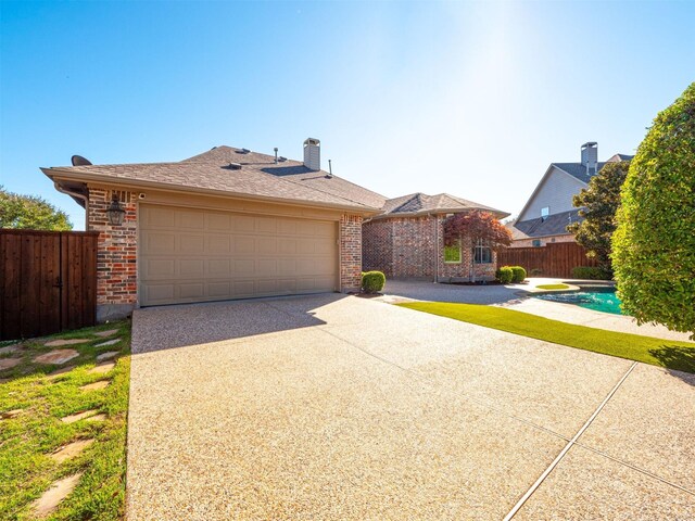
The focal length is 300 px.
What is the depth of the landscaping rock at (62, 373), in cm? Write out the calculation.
Opposite edges: (47, 378), (74, 366)
Physical span ≈ 33.1 cm
Span in the image = √((74 − 47)² + (378 − 366)²) = 30 px
Depth = focal length × physical span ÷ span in the image = 300 × 33.1 ÷ 30 = 331.0 cm
